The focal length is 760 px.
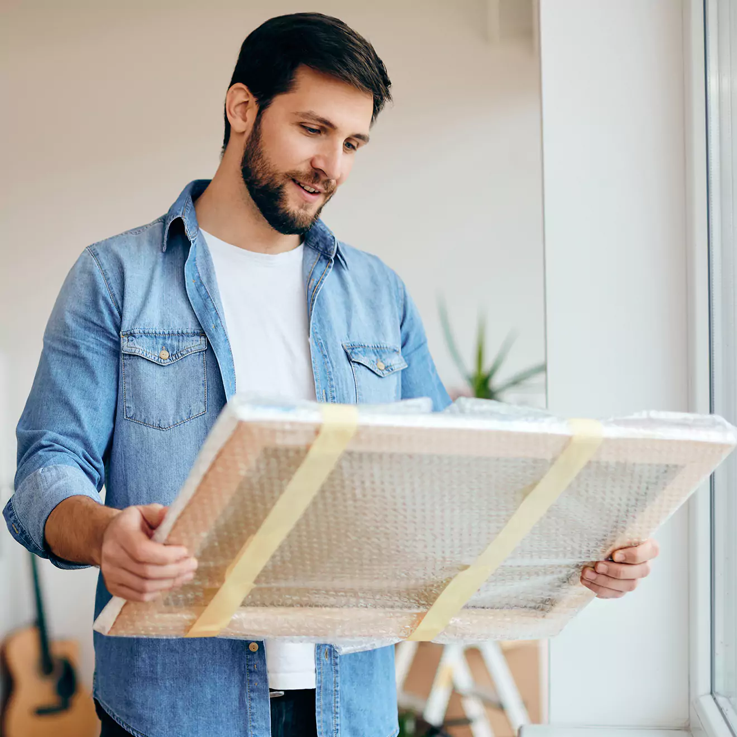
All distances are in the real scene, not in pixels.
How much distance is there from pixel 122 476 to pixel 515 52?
2.04 metres

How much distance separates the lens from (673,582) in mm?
1360

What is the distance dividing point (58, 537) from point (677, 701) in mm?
1145

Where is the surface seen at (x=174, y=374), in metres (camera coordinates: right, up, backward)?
(-0.26, -0.01, -1.03)

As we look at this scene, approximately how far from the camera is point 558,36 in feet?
4.42

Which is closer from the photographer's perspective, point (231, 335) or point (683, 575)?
point (231, 335)

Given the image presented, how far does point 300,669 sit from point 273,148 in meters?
0.74

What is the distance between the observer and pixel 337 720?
3.34ft

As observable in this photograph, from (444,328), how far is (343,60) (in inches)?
55.3

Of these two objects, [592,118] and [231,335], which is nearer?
[231,335]

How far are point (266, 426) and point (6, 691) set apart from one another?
2.32 meters

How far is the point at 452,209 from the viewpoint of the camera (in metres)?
2.48

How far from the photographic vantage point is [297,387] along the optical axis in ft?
3.58

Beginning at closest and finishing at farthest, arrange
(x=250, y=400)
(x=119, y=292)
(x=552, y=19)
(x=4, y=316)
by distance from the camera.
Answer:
(x=250, y=400) → (x=119, y=292) → (x=552, y=19) → (x=4, y=316)

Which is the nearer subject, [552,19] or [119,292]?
[119,292]

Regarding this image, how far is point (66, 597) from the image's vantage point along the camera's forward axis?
2375 millimetres

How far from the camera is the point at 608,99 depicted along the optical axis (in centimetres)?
134

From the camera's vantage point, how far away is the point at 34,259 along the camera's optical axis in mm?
2424

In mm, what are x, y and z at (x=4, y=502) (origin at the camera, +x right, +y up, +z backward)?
(-1098, -405, -2301)

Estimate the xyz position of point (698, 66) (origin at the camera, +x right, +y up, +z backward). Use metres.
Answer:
(0.55, 0.51, -1.28)

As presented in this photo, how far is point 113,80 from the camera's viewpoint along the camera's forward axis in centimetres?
246

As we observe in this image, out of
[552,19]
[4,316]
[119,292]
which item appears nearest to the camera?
[119,292]

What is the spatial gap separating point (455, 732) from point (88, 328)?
6.24 feet
